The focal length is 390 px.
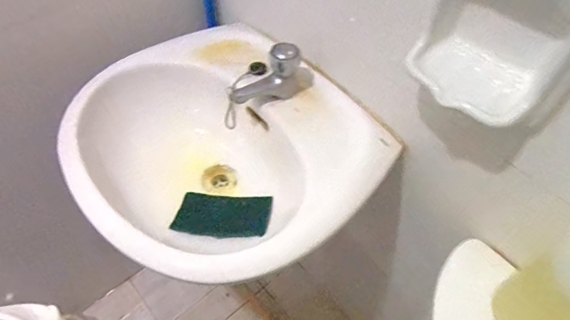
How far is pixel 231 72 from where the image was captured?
0.688 metres

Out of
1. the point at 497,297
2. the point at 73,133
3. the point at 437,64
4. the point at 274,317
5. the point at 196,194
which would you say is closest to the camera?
the point at 437,64

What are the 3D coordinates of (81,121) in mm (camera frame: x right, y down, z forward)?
(-297, -56, 562)

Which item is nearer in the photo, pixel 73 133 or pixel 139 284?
pixel 73 133

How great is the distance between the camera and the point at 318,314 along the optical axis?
1.169 m

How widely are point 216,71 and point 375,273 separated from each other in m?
0.828

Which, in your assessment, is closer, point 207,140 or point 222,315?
point 207,140

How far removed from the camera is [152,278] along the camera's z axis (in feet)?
4.080

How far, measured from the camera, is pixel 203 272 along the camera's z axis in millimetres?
438

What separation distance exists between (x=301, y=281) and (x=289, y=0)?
84.9 cm

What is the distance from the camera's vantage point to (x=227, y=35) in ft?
2.302

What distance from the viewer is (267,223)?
57.4 centimetres

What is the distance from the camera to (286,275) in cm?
122.9

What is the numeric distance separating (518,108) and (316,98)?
11.90 inches

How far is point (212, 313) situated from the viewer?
3.928 ft

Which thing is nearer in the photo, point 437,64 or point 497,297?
point 437,64

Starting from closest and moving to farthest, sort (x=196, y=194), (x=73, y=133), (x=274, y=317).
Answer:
(x=73, y=133)
(x=196, y=194)
(x=274, y=317)

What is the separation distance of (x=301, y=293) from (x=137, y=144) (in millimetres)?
791

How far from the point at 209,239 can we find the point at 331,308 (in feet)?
2.395

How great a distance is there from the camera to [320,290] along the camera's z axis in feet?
3.947

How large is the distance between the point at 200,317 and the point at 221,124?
0.768 metres

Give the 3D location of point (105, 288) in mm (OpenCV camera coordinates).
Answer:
(-570, 410, 1227)

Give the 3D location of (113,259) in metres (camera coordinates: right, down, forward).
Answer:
(-0.543, 0.316, 1.222)
